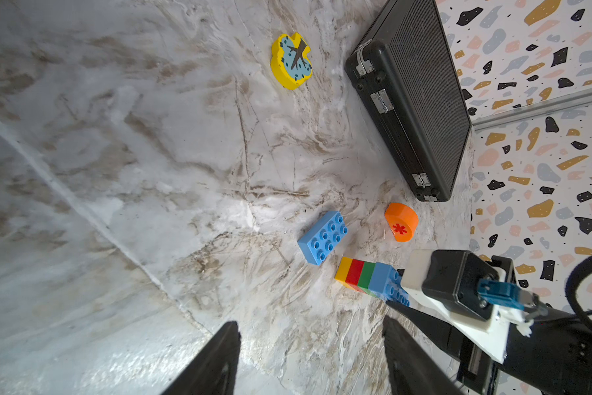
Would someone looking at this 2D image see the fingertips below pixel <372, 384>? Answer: No.
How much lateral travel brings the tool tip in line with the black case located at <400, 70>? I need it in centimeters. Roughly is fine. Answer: Right by 12 cm.
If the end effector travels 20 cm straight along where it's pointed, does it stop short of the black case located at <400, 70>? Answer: Yes.
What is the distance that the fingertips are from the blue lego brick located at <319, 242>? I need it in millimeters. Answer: About 161 mm.
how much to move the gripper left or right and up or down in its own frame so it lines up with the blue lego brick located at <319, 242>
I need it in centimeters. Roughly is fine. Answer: Right by 1 cm, then down by 6 cm.
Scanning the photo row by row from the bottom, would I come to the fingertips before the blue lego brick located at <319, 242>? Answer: Yes.
